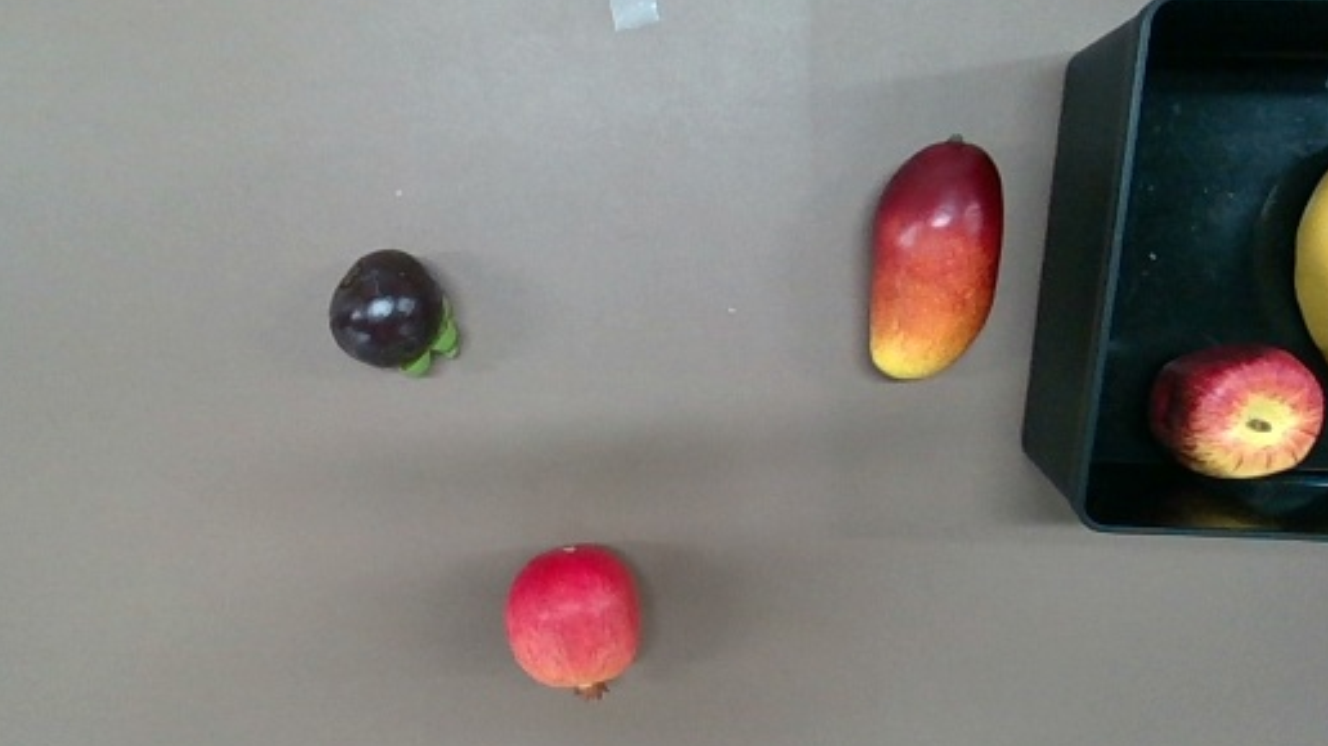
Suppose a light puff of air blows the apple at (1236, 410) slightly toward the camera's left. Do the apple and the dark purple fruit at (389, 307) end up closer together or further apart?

Closer together.

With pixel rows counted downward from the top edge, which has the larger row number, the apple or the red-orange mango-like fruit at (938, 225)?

The apple.

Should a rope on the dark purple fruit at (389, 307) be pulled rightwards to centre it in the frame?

Yes.

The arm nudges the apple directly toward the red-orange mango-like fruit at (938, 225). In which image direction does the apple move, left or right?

Left.

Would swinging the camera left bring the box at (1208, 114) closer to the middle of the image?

No.

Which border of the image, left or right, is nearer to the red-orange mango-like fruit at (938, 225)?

Right.

